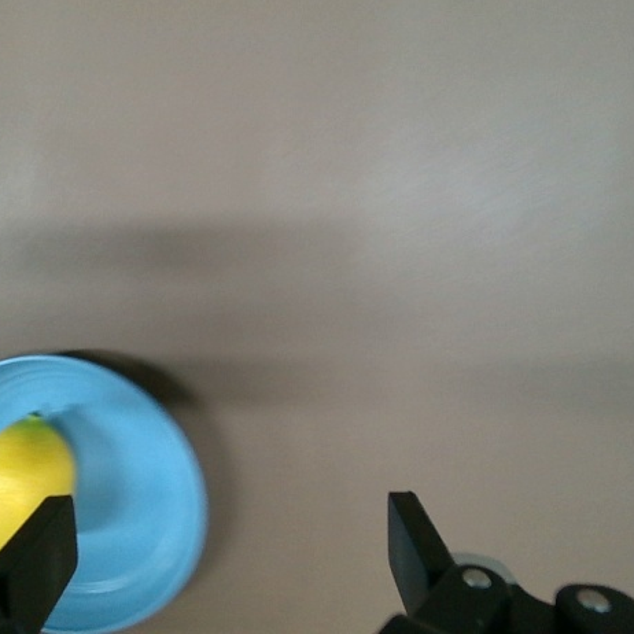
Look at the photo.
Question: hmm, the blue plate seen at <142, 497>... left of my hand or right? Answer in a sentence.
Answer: In this image, the blue plate seen at <142, 497> sits on the gripper's left.

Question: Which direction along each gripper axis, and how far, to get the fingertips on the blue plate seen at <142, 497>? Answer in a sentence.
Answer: The hand-frame displacement from the fingertips to the blue plate seen at <142, 497> is 0.073 m to the left, 0.092 m down and 0.186 m forward.

